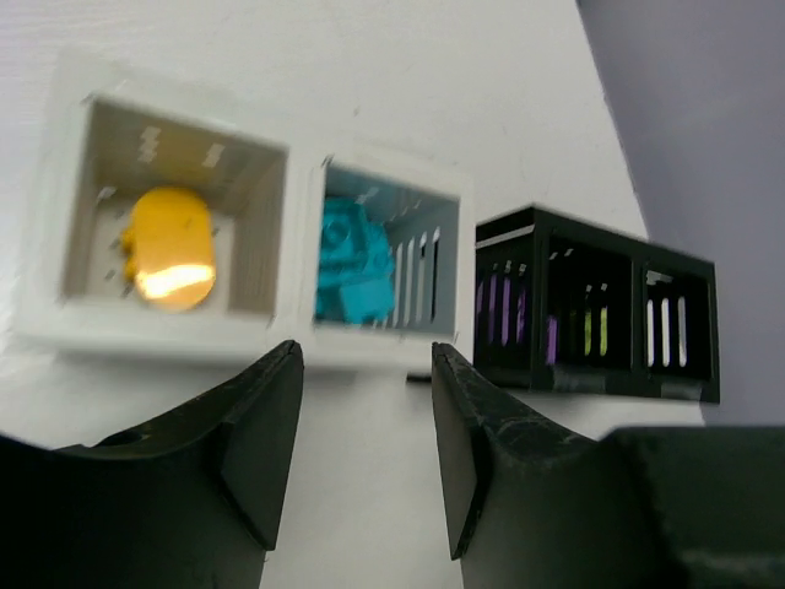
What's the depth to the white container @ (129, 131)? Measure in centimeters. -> 19.7 cm
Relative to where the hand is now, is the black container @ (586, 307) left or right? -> Right
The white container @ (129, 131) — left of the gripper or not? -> Yes
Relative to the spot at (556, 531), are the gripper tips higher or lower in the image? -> Higher
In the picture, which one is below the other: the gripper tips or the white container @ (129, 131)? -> The gripper tips
